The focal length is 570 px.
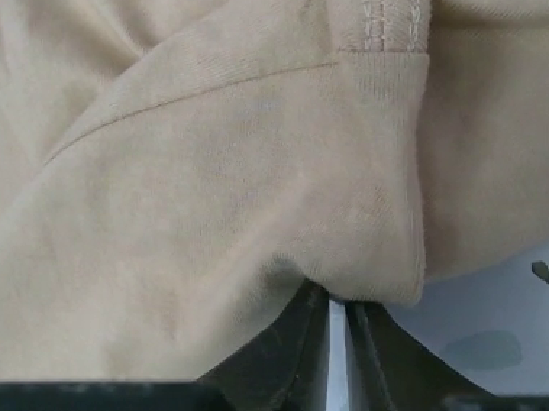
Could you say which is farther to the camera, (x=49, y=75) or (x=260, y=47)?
(x=49, y=75)

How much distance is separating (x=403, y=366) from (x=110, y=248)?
0.104 metres

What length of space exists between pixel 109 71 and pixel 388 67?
8.3 cm

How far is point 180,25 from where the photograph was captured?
0.153 metres

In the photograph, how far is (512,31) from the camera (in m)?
0.114

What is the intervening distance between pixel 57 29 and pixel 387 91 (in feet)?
0.335

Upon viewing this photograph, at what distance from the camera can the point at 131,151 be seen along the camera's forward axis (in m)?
0.150

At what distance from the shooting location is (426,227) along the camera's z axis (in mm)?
130

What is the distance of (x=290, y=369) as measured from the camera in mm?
85

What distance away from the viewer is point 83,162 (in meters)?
0.155

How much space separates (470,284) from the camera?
135 mm

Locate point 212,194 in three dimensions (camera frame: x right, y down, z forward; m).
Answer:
(-0.015, -0.003, 0.146)

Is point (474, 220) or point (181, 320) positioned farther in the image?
point (181, 320)

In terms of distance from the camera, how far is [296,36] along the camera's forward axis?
0.128 metres

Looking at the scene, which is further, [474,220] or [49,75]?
[49,75]

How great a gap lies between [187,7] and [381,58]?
2.46 inches

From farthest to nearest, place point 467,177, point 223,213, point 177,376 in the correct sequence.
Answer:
point 177,376
point 223,213
point 467,177

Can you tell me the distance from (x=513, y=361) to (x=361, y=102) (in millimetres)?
74

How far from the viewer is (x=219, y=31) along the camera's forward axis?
13.5 cm

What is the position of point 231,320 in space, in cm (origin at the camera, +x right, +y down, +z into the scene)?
(-1.1, 2.9, 14.7)

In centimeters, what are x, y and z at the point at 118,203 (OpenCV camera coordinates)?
(-4.1, 0.0, 15.8)

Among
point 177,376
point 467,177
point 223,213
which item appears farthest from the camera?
point 177,376

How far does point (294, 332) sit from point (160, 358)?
76 millimetres
